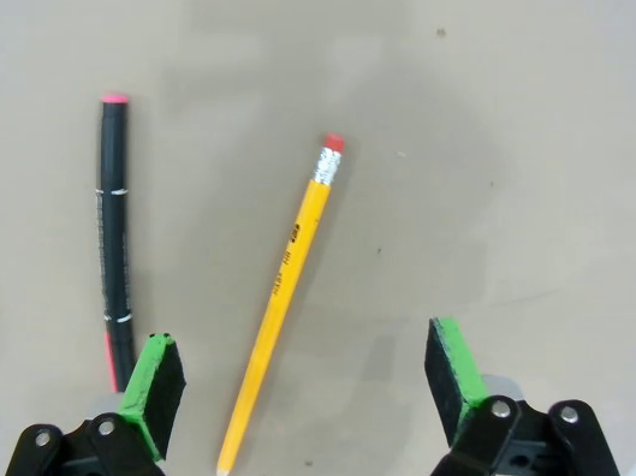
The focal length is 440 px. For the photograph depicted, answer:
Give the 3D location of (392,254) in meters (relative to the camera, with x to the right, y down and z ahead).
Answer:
(0.029, 0.006, 0.170)

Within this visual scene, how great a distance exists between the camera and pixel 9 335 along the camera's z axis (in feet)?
0.540

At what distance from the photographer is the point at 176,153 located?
0.147 metres

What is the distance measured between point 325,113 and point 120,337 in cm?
11.8

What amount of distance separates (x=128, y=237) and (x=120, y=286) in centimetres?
1.9

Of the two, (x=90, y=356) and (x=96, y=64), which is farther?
(x=90, y=356)

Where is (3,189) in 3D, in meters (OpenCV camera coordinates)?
(-0.126, -0.020, 0.141)

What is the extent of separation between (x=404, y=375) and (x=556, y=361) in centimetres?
8.9

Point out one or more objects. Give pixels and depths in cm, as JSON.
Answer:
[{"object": "dark pen", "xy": [113, 233], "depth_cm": 14.7}, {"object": "pencil", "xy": [277, 299], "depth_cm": 16.6}]

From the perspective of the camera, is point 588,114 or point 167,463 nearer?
point 588,114

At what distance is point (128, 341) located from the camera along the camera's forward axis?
0.164 metres

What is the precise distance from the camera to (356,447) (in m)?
0.209

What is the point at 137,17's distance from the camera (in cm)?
12.8

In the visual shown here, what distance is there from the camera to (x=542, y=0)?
0.455ft

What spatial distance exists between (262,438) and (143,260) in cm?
10.7

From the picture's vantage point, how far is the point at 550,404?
0.218 meters

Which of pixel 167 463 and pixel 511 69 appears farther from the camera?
pixel 167 463

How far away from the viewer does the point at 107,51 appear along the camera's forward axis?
5.13 inches
